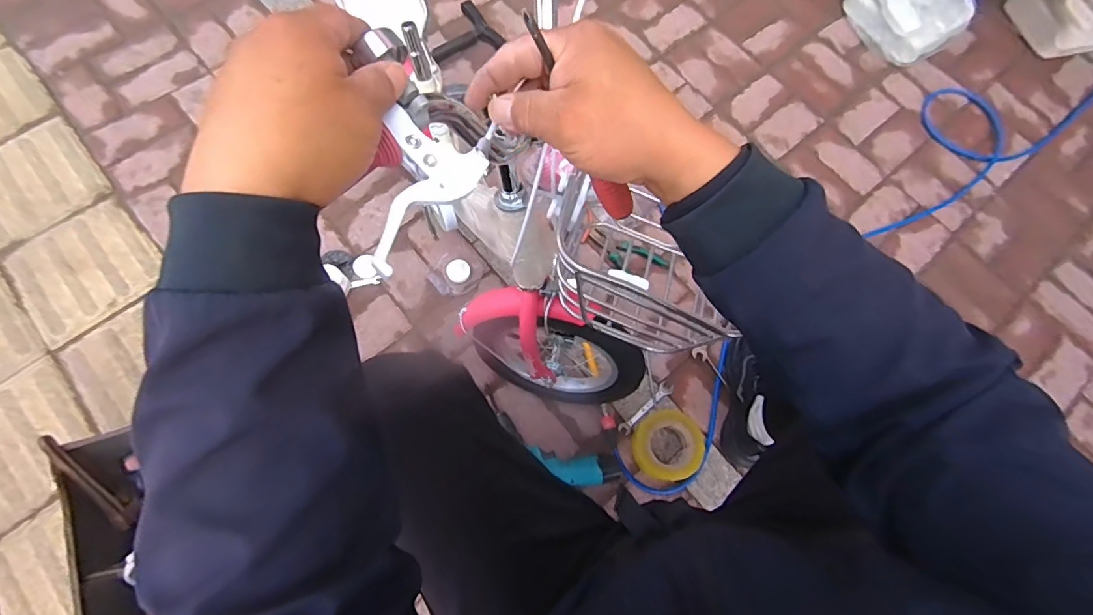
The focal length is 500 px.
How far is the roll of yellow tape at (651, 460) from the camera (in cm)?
93.5
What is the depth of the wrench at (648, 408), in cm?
97.5
